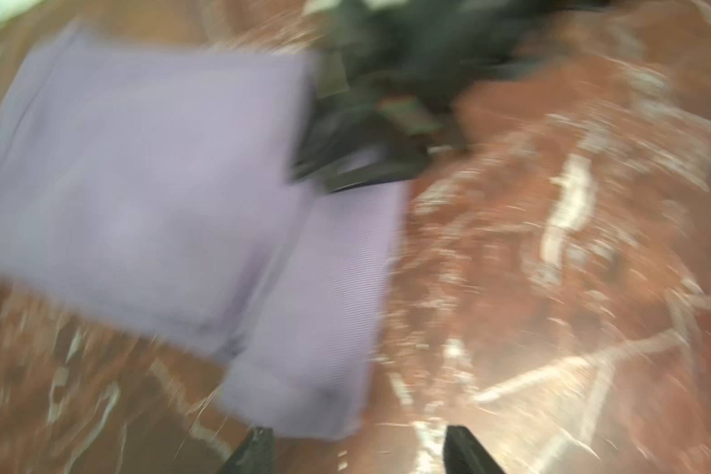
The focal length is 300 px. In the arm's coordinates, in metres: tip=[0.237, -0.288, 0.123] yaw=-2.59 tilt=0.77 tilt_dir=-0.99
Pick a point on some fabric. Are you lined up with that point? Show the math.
Fabric: pixel (121, 195)
Where the gripper would land if it went straight down: (363, 400)
Offset right in the picture: about -0.194 m
Offset up in the picture: about 0.146 m
Picture right, in the arm's axes = (cos(yaw), sin(yaw)) = (cos(-2.59), sin(-2.59)) = (-0.852, -0.524)
Picture up, in the arm's axes = (-sin(yaw), cos(yaw)) = (0.524, -0.852)
Move = offset right * picture right + offset up * picture up = -0.194 * (-0.852, -0.524) + 0.146 * (0.524, -0.852) = (0.242, -0.023) m
Target = tip + move = (0.237, -0.288) + (0.242, -0.023) = (0.479, -0.311) m
Length of the move = sqrt(0.242^2 + (-0.023)^2) = 0.243 m
Lined up (within 0.02 m)? 0.243 >= 0.02, so no
